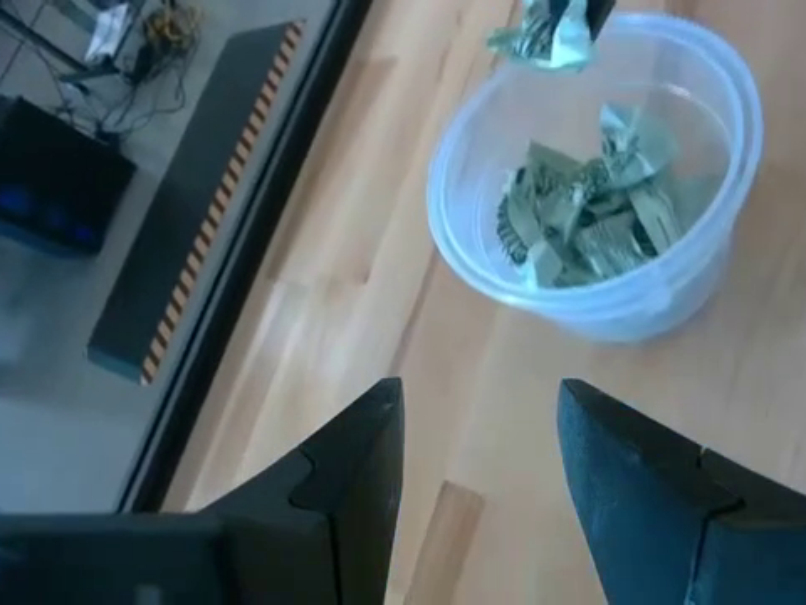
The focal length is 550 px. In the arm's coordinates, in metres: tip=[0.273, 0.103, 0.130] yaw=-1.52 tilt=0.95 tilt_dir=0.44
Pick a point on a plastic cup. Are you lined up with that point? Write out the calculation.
Plastic cup: at (669, 68)
Going straight down, the gripper lands at: (617, 498)
Error right in the image ≈ 0.054 m
Error up in the image ≈ 0.117 m
Image right, in the arm's axes = (cos(yaw), sin(yaw)) = (cos(-1.52), sin(-1.52)) = (0.051, -0.999)
Image up, in the arm's axes = (-sin(yaw), cos(yaw)) = (0.999, 0.051)
Move = error right * image right + error up * image up = 0.054 * (0.051, -0.999) + 0.117 * (0.999, 0.051) = (0.120, -0.048) m
New position = tip + move = (0.273, 0.103) + (0.120, -0.048) = (0.393, 0.055) m
Distance to move = sqrt(0.120^2 + (-0.048)^2) = 0.129 m
Lined up (within 0.02 m)? 0.129 >= 0.02, so no
